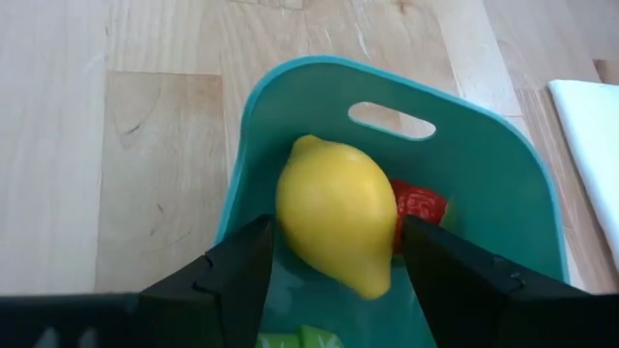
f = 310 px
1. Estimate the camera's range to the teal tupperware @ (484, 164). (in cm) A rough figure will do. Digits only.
11
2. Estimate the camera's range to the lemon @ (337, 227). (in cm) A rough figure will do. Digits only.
10
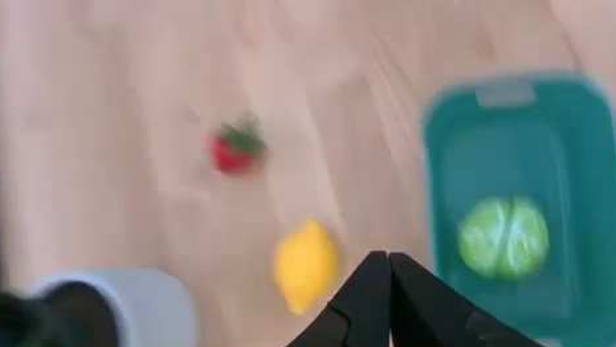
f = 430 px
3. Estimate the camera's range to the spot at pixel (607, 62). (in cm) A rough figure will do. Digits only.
28
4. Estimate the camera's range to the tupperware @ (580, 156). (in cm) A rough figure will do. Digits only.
26
